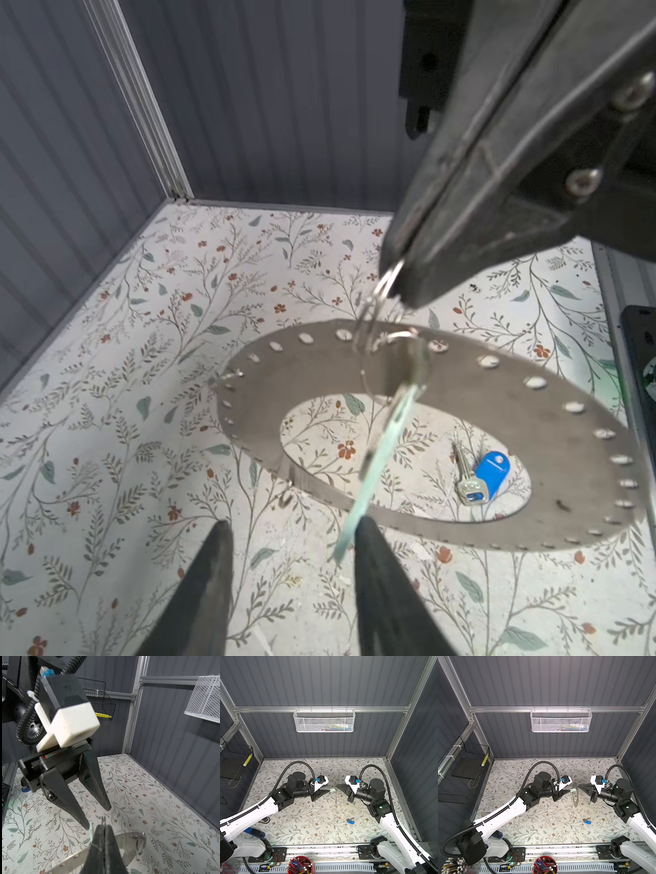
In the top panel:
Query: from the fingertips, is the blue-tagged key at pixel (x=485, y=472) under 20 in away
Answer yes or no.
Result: yes
